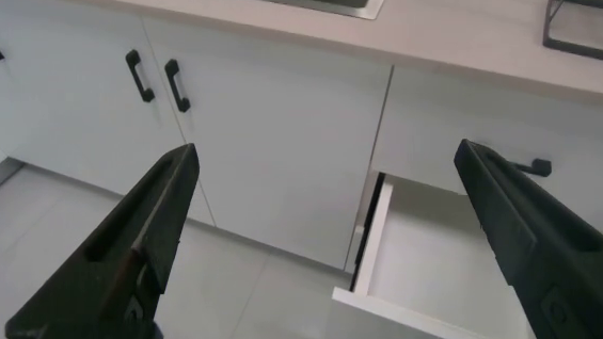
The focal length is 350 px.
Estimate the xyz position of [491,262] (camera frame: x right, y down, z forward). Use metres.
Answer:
(0.366, 0.180, 0.660)

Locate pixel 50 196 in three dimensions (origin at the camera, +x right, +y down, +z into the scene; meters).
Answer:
(-0.831, 0.090, 1.120)

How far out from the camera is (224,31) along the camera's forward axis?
0.468 m

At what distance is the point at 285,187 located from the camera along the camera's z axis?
703 millimetres

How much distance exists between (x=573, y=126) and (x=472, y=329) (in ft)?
1.212

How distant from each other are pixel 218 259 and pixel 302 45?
0.747 meters

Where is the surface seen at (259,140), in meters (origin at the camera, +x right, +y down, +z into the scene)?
(-0.077, -0.053, 0.621)

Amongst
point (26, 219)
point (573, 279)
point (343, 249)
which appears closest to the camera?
point (573, 279)

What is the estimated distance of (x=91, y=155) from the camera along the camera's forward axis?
0.885m

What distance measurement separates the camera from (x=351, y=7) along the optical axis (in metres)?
0.473

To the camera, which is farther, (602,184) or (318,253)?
(318,253)

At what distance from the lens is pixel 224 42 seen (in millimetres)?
483

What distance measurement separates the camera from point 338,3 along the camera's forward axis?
48.1 centimetres

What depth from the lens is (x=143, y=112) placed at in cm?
67.4

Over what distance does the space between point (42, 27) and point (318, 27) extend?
504 mm

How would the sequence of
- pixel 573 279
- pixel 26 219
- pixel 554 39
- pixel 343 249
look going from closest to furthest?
pixel 573 279
pixel 554 39
pixel 343 249
pixel 26 219

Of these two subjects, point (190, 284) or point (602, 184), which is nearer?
point (602, 184)

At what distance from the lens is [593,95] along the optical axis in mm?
378

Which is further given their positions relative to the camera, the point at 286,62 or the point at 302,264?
the point at 302,264

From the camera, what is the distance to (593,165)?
444 mm

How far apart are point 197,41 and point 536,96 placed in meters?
0.449

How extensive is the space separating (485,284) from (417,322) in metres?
0.273

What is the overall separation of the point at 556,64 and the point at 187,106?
21.53 inches
